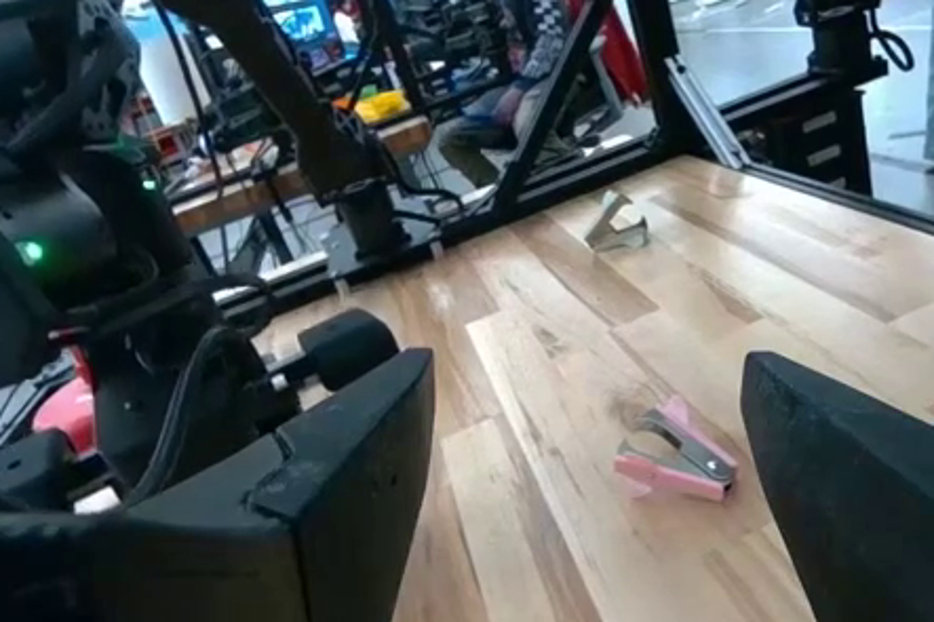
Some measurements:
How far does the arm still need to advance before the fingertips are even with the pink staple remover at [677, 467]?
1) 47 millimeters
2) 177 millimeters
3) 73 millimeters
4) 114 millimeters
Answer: 2
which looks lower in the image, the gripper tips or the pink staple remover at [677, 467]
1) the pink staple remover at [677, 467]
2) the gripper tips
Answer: 1
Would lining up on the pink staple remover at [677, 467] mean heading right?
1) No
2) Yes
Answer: 2
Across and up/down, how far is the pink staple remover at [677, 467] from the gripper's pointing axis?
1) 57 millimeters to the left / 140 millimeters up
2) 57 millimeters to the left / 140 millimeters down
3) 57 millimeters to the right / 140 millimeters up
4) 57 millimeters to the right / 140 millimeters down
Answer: 4
